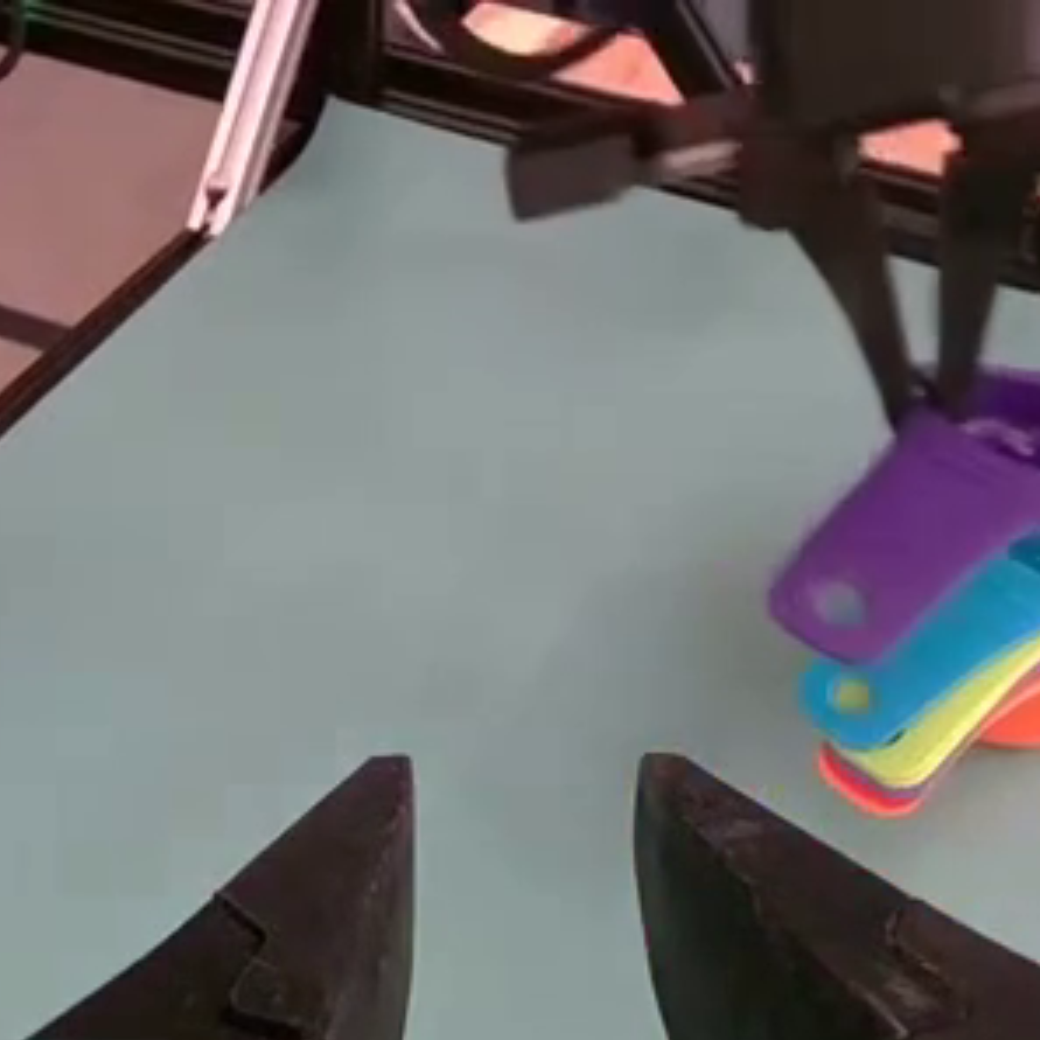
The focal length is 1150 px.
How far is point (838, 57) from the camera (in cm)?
23.8
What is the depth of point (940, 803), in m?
0.338
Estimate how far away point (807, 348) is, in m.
0.476
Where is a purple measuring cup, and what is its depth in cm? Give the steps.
Pixel: (975, 477)
Edges: (894, 439), (980, 562)
Size in pixels = √((980 - 894)² + (562 - 439)²) = 150 px
Actual size ≈ 3.7 cm
Distance from the camera = focal length · actual size / size in pixels = 1150 · 3.7 / 150 = 28.4 cm
